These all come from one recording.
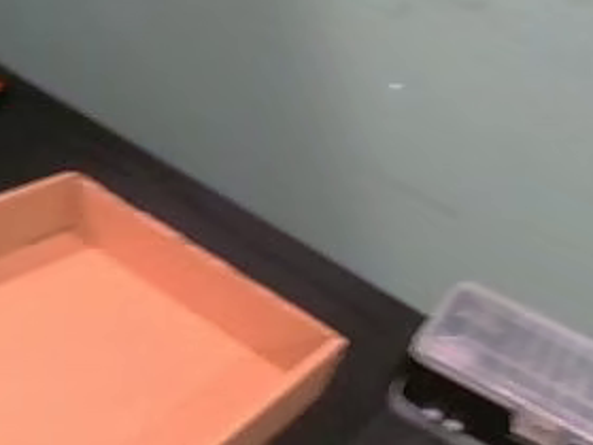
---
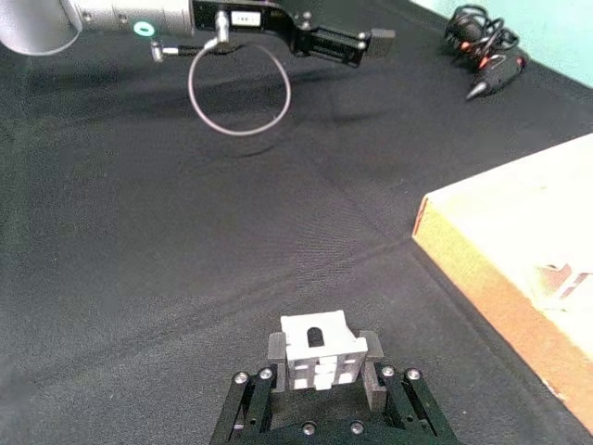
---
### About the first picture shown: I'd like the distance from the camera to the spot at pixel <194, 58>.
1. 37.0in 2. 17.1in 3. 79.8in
1. 37.0in

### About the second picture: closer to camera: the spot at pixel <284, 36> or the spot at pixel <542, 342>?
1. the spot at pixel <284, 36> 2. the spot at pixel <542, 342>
2. the spot at pixel <542, 342>

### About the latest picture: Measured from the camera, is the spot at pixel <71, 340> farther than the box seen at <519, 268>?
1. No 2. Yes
1. No

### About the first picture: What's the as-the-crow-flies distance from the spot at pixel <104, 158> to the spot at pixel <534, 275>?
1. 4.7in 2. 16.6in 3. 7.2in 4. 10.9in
2. 16.6in

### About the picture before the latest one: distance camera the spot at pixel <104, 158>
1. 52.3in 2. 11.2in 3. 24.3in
3. 24.3in

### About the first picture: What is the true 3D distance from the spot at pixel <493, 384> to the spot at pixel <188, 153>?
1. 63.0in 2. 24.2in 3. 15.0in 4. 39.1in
2. 24.2in

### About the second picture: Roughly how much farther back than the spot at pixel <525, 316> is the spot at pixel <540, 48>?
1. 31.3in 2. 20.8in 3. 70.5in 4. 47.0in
2. 20.8in

